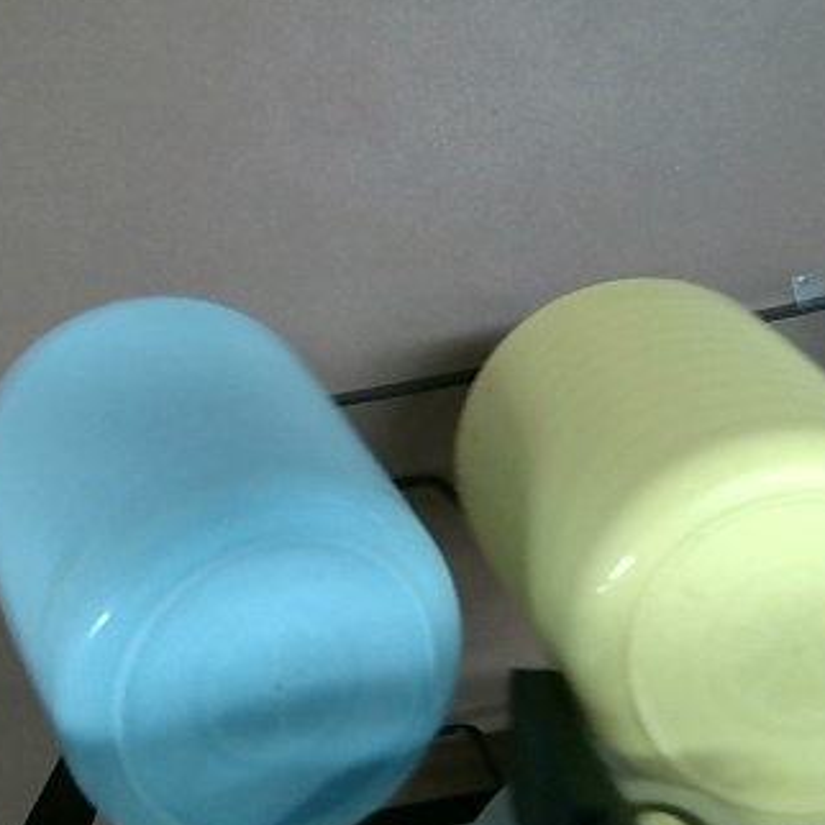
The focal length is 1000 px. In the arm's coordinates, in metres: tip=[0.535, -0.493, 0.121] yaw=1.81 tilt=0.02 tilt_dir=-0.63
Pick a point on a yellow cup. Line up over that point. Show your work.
Yellow cup: pixel (736, 554)
Spot straight below the gripper: (235, 696)
Error right in the picture ≈ 0.068 m
Error up in the picture ≈ 0.034 m
Picture right, in the arm's axes = (cos(yaw), sin(yaw)) = (cos(1.81), sin(1.81)) = (-0.237, 0.972)
Picture up, in the arm's axes = (-sin(yaw), cos(yaw)) = (-0.972, -0.237)
Move = error right × picture right + error up × picture up = 0.068 × (-0.237, 0.972) + 0.034 × (-0.972, -0.237) = (-0.049, 0.058) m
Goal = tip + move = (0.535, -0.493) + (-0.049, 0.058) = (0.486, -0.435) m
Distance to move = √((-0.049)² + 0.058²) = 0.076 m
Already lined up (within 0.02 m)? 0.076 ≥ 0.02, so no
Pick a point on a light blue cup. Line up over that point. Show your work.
Light blue cup: pixel (213, 593)
Spot straight below the gripper: (235, 696)
Error right in the picture ≈ 0.001 m
Error up in the picture ≈ 0.029 m
Picture right, in the arm's axes = (cos(yaw), sin(yaw)) = (cos(1.81), sin(1.81)) = (-0.237, 0.972)
Picture up, in the arm's axes = (-sin(yaw), cos(yaw)) = (-0.972, -0.237)
Move = error right × picture right + error up × picture up = 0.001 × (-0.237, 0.972) + 0.029 × (-0.972, -0.237) = (-0.028, -0.006) m
Goal = tip + move = (0.535, -0.493) + (-0.028, -0.006) = (0.507, -0.499) m
Distance to move = √((-0.028)² + (-0.006)²) = 0.029 m
Already lined up (within 0.02 m)? 0.029 ≥ 0.02, so no
